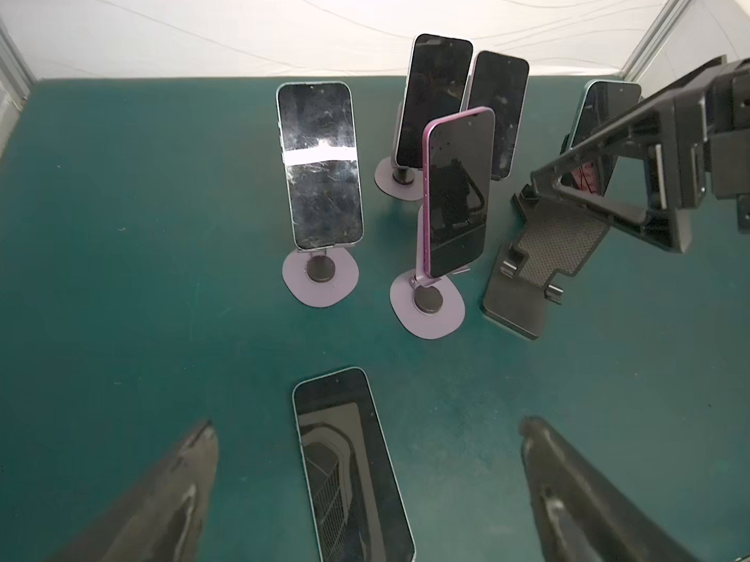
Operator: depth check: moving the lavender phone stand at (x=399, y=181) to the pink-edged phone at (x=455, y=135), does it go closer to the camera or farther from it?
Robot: Closer.
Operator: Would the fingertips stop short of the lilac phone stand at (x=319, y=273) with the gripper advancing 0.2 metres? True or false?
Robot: True.
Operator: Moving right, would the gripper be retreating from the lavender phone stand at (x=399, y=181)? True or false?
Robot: False.
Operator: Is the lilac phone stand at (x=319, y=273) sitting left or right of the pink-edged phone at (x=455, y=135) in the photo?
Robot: Left.
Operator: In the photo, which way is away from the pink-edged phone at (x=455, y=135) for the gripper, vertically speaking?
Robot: Down.
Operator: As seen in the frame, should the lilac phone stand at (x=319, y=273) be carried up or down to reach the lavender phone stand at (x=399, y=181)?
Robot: Up.
